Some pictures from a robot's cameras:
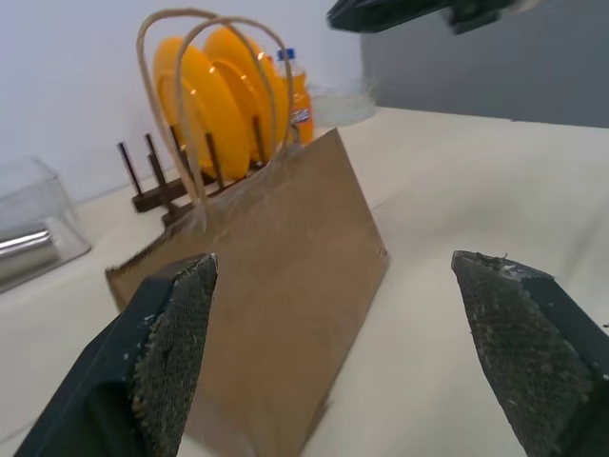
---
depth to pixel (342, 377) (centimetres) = 23.4
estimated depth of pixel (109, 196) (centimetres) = 57.6
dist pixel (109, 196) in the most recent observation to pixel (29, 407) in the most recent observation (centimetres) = 38.2
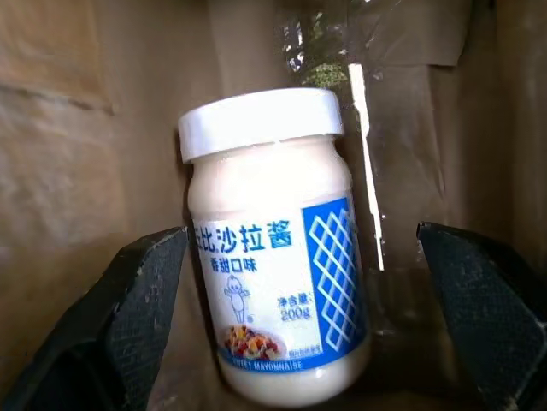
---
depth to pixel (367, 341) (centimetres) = 11.5
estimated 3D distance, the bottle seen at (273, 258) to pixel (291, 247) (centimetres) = 0.6
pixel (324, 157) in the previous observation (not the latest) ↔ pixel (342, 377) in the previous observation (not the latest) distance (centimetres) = 14.7
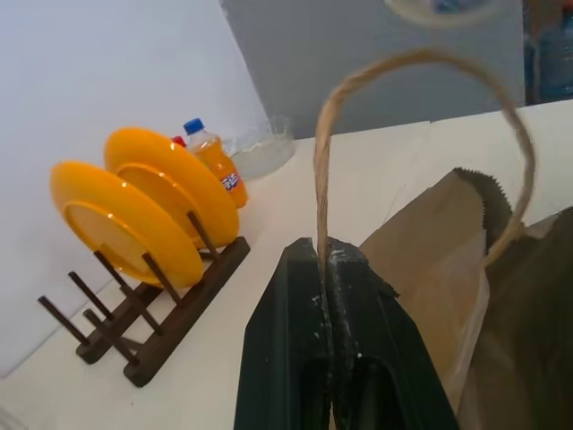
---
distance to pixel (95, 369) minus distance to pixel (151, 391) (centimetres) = 5.4
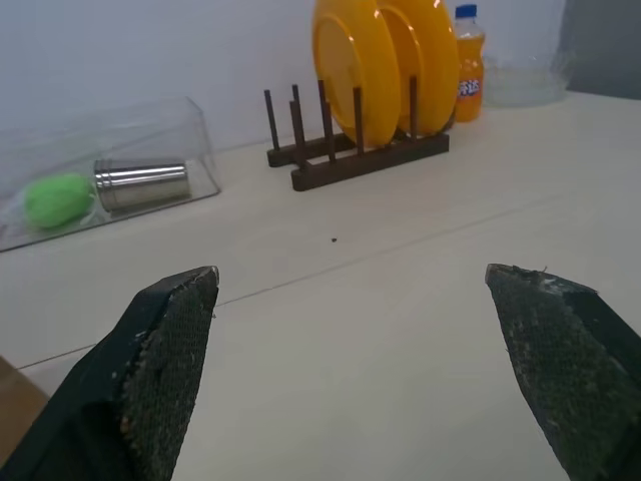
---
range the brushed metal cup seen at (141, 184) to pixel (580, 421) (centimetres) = 44.3
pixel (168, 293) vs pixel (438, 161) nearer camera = pixel (168, 293)
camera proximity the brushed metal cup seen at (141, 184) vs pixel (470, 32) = brushed metal cup seen at (141, 184)
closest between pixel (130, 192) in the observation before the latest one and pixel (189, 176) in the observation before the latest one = pixel (130, 192) in the observation before the latest one
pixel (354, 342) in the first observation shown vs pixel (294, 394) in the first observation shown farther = pixel (354, 342) in the first observation shown
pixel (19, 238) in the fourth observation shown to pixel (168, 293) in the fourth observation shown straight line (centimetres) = 44.3
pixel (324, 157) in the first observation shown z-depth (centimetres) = 26.6
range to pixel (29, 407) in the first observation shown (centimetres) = 25.4
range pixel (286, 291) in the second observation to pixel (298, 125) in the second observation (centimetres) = 5.0
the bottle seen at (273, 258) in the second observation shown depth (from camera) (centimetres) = 10.0
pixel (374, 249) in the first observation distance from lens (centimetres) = 30.4
